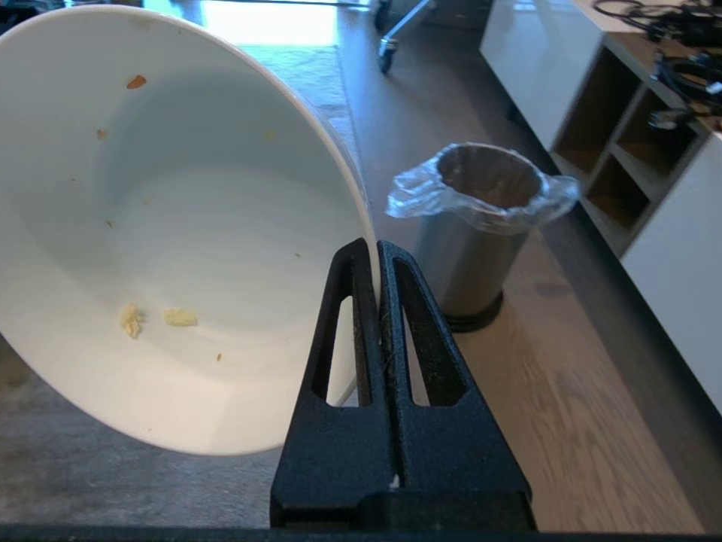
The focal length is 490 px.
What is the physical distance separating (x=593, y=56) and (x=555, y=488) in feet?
3.033

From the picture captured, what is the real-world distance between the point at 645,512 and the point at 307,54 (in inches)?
66.08

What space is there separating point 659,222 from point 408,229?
51.8 cm

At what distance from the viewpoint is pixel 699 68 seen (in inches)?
36.04

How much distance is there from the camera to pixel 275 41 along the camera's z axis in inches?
72.32

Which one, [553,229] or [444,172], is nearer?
[444,172]

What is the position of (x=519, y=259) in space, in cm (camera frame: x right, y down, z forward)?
(36.9, -2.7, 116.5)

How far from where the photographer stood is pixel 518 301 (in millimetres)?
1079

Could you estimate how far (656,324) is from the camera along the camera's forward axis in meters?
1.074

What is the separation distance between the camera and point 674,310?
2.983 feet

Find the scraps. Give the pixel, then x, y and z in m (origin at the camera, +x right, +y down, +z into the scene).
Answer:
(181, 318), at (-0.068, 0.018, 0.178)

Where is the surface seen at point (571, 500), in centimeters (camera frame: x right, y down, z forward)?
(33.9, 37.1, 80.0)

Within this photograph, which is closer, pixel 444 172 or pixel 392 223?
pixel 444 172

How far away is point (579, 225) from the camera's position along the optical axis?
1.269 m

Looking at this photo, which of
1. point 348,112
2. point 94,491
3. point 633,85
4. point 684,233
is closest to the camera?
point 94,491

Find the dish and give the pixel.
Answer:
(152, 225)

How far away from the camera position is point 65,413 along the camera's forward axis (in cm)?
77.4

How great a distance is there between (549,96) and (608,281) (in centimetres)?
53.0

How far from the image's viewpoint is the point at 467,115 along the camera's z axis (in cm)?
159.7
